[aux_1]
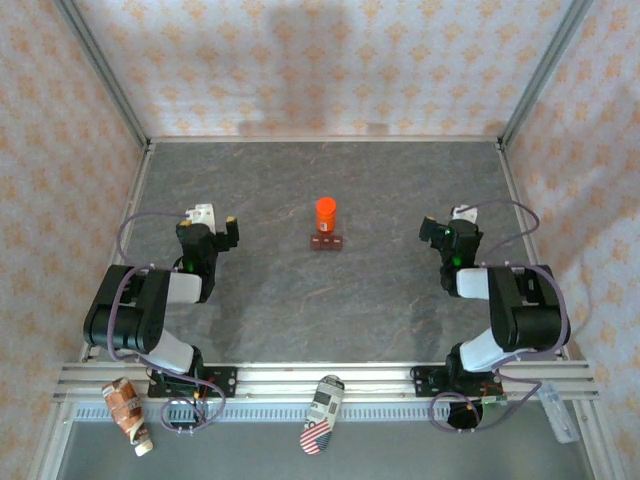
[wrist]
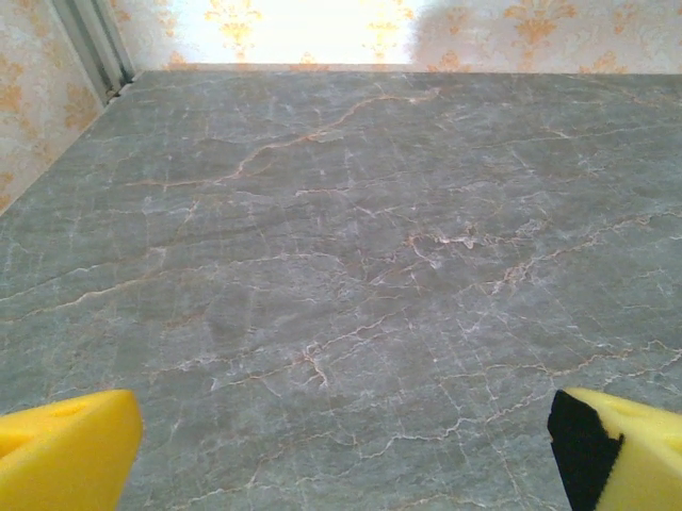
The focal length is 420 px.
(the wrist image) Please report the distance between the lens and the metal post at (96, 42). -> I'd say 42.4 cm.
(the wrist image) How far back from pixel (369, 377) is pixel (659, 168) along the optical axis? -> It's 8.7 cm farther away.
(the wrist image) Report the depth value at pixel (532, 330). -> It's 19.4 cm away.
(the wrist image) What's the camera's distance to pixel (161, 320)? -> Somewhere near 21.0 cm.
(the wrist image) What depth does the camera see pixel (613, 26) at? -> Looks like 37.1 cm.
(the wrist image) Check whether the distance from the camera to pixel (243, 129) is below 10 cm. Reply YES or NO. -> NO
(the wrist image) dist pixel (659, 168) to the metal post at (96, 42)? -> My estimate is 50.7 cm.
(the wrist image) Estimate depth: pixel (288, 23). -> Depth: 40.7 cm.
